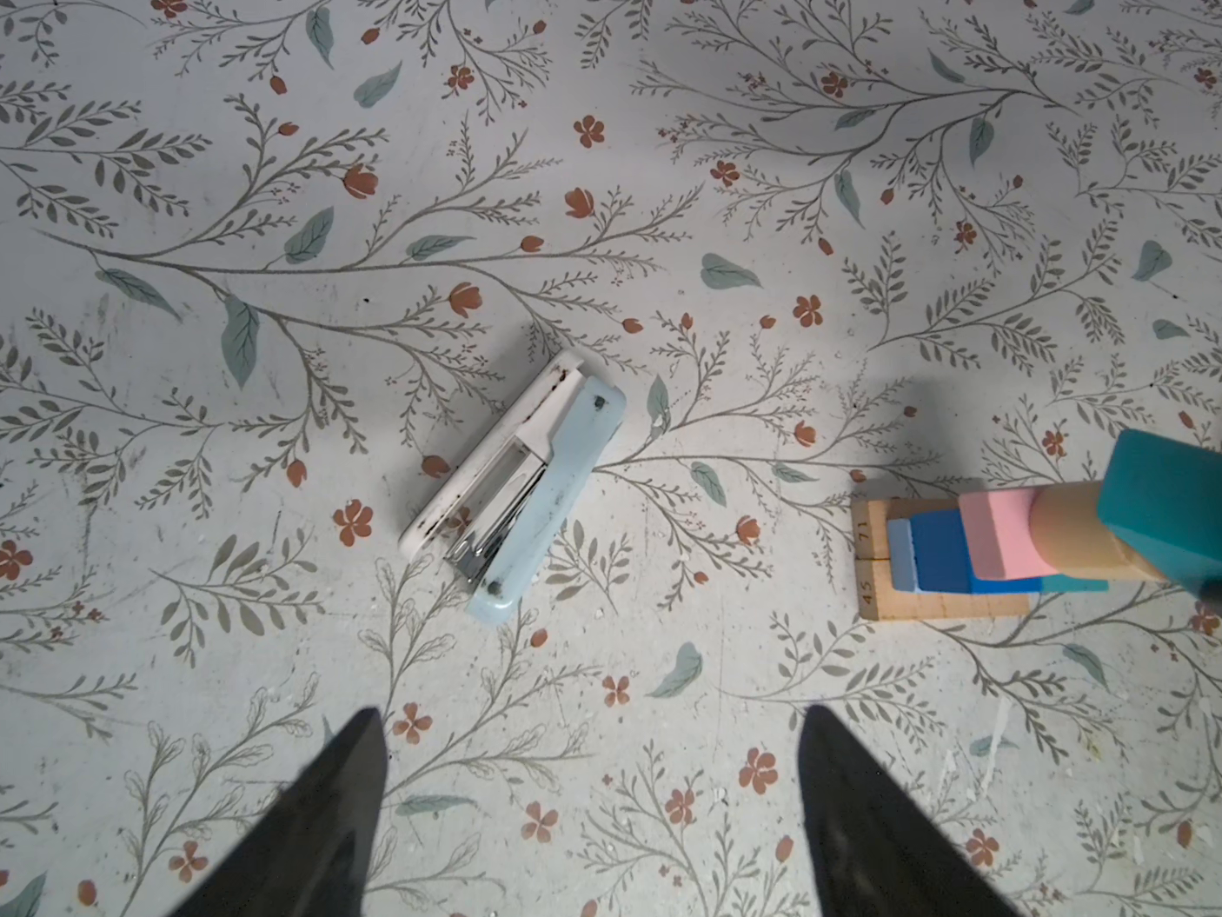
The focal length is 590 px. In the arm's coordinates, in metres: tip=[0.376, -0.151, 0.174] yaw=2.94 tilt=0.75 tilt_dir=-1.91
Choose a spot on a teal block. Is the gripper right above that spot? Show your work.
Teal block: pixel (1201, 508)
Where the gripper would land: (537, 647)
Offset right in the image ≈ 0.176 m
Offset up in the image ≈ 0.042 m
Image right, in the arm's axes = (cos(yaw), sin(yaw)) = (cos(2.94), sin(2.94)) = (-0.980, 0.200)
Image up, in the arm's axes = (-sin(yaw), cos(yaw)) = (-0.200, -0.980)
Move = offset right · image right + offset up · image up = 0.176 · (-0.980, 0.200) + 0.042 · (-0.200, -0.980) = (-0.181, -0.006) m
New position = tip + move = (0.376, -0.151) + (-0.181, -0.006) = (0.195, -0.157) m
Distance to move = √((-0.181)² + (-0.006)²) = 0.181 m
Lined up (within 0.02 m)? 0.181 ≥ 0.02, so no
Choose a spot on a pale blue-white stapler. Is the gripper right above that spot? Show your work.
Pale blue-white stapler: pixel (523, 481)
Where the gripper would land: (537, 647)
Offset right in the image ≈ -0.007 m
Offset up in the image ≈ 0.061 m
Image right, in the arm's axes = (cos(yaw), sin(yaw)) = (cos(2.94), sin(2.94)) = (-0.980, 0.200)
Image up, in the arm's axes = (-sin(yaw), cos(yaw)) = (-0.200, -0.980)
Move = offset right · image right + offset up · image up = -0.007 · (-0.980, 0.200) + 0.061 · (-0.200, -0.980) = (-0.005, -0.061) m
New position = tip + move = (0.376, -0.151) + (-0.005, -0.061) = (0.371, -0.212) m
Distance to move = √((-0.005)² + (-0.061)²) = 0.061 m
Lined up (within 0.02 m)? 0.061 ≥ 0.02, so no
